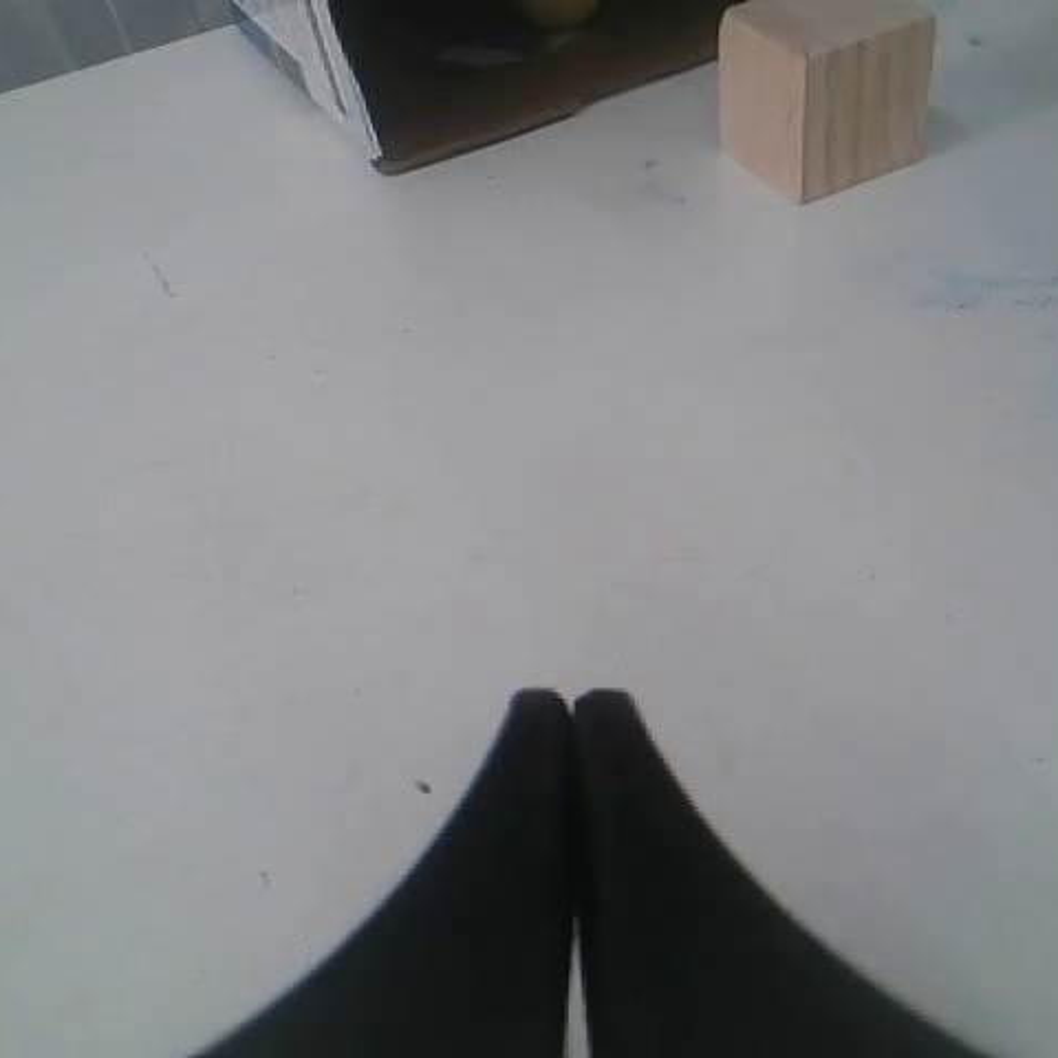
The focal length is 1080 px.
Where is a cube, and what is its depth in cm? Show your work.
Position in the image: (825, 78)
Edges: (719, 101), (926, 101)
Apparent size = 926 - 719 = 207 px
Physical size ≈ 8.4 cm
Distance from the camera = focal length * physical size / apparent size = 1080 * 8.4 / 207 = 43.8 cm
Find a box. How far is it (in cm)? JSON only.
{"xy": [428, 82], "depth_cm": 56.3}
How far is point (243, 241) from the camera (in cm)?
47.4
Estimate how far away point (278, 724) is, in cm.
28.2
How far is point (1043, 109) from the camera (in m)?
0.49
